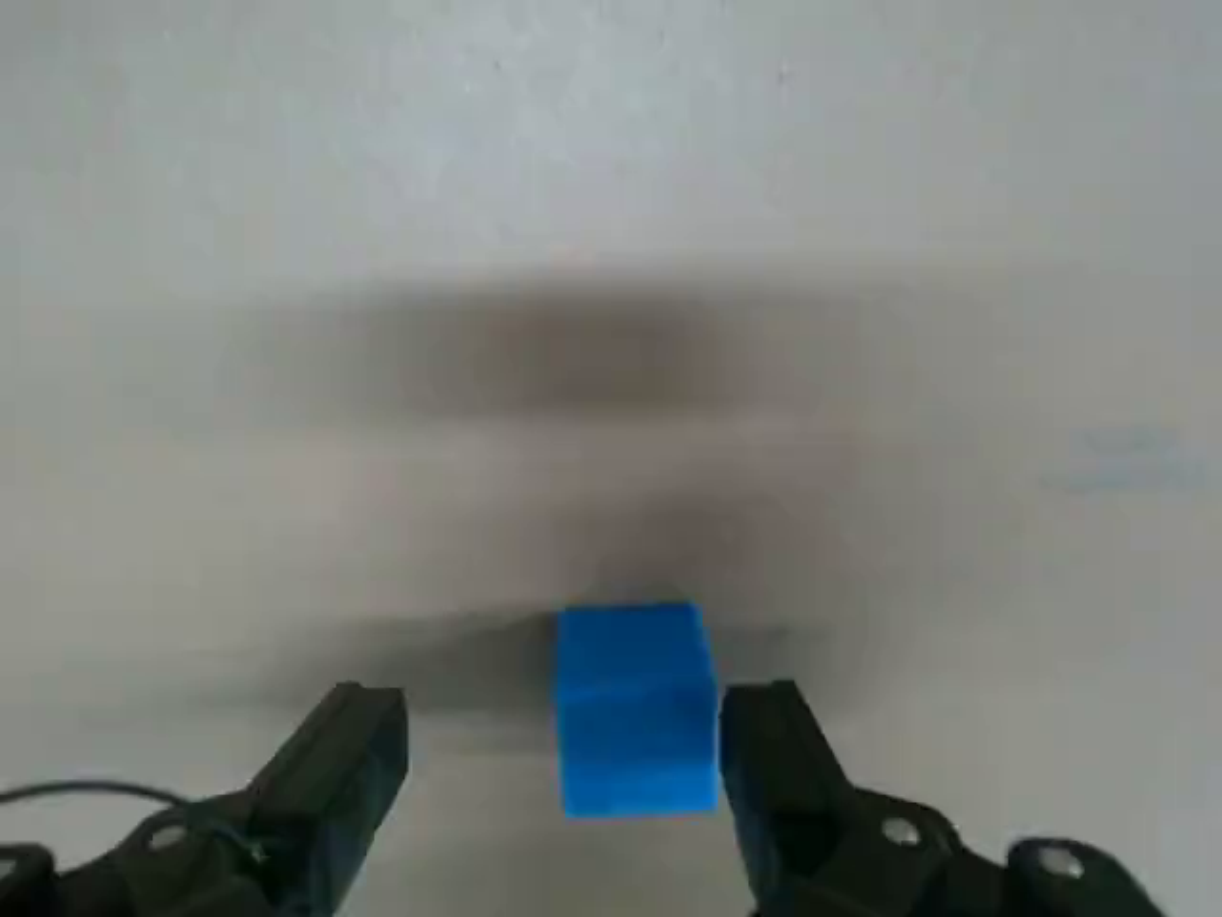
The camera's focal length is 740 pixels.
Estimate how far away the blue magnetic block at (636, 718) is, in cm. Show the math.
Actual size: about 4.7 cm
Endpoints: (632, 606), (640, 814)
Size in the image = sqrt((640 - 632)^2 + (814 - 606)^2) = 208 px
Distance from the camera = focal length * actual size / size in the image = 740 * 4.7 / 208 = 16.7 cm
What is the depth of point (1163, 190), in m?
0.160
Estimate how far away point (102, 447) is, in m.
0.170
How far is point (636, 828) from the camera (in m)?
0.210
